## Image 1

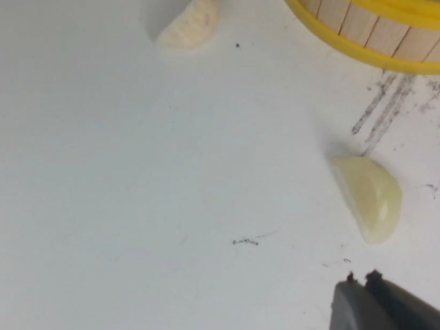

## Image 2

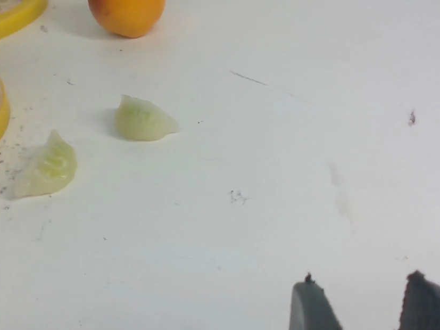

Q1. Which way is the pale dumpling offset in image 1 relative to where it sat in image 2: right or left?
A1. right

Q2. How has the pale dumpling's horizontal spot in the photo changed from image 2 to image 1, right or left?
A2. right

